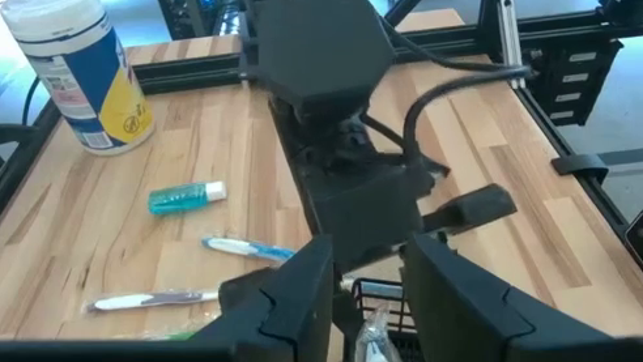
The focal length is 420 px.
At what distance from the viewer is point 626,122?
5.913ft

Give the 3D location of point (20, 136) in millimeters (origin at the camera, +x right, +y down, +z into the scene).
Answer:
(-438, -65, 623)

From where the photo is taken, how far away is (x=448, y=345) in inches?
3.10

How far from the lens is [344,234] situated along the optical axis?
20.2 cm

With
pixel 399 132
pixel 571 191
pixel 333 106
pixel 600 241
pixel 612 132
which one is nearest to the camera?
pixel 333 106

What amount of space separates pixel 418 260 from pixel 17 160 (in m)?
0.683

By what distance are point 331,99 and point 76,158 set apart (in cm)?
55.8

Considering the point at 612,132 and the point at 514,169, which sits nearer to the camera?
the point at 514,169

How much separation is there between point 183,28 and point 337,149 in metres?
2.425

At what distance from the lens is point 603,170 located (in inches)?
19.50

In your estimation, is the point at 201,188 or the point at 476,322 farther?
the point at 201,188

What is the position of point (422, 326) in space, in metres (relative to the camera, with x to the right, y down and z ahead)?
(0.022, 0.032, 0.093)

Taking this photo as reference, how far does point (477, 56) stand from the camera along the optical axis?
2.307ft

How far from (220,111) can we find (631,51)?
8.067ft

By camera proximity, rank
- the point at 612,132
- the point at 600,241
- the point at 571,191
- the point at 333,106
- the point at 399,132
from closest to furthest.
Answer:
the point at 333,106
the point at 600,241
the point at 571,191
the point at 399,132
the point at 612,132

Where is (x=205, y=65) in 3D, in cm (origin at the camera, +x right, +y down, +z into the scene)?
(-20.0, -20.0, 73.6)

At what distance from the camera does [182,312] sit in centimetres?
42.8

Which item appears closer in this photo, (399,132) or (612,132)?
(399,132)

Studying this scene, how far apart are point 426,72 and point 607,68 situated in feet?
1.126

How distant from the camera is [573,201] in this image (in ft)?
1.555

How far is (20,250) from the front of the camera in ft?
1.662

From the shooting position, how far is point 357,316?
248mm

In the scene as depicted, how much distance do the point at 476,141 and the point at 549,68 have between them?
301mm
